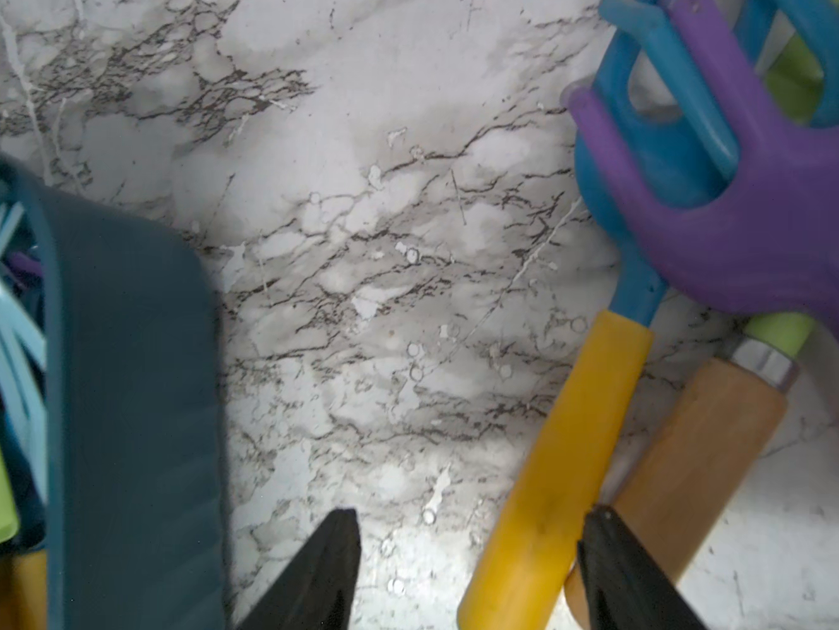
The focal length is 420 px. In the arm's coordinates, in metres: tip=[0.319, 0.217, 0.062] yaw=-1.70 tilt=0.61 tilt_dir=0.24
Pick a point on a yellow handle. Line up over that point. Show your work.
Yellow handle: at (525, 563)
Spot straight below the gripper: (511, 467)
Error right in the picture ≈ 0.007 m
Error up in the picture ≈ -0.020 m
Picture right, in the arm's axes = (cos(yaw), sin(yaw)) = (cos(-1.70), sin(-1.70)) = (-0.129, -0.992)
Picture up, in the arm's axes = (-sin(yaw), cos(yaw)) = (0.992, -0.129)
Move = error right × picture right + error up × picture up = 0.007 × (-0.129, -0.992) + (-0.020) × (0.992, -0.129) = (-0.021, -0.004) m
New position = tip + move = (0.319, 0.217) + (-0.021, -0.004) = (0.298, 0.213) m
Length of the move = √((-0.021)² + (-0.004)²) = 0.021 m
Lined up already (within 0.02 m)? 0.021 ≥ 0.02, so no
